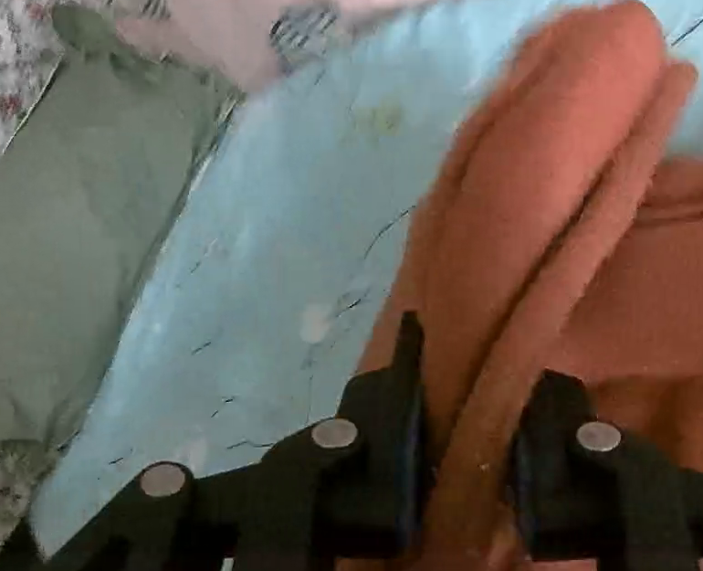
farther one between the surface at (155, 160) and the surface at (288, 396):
The surface at (155, 160).
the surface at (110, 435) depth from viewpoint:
595 mm.
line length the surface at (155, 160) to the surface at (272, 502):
693 mm.
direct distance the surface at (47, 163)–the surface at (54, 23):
229 mm.
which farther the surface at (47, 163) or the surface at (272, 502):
The surface at (47, 163).
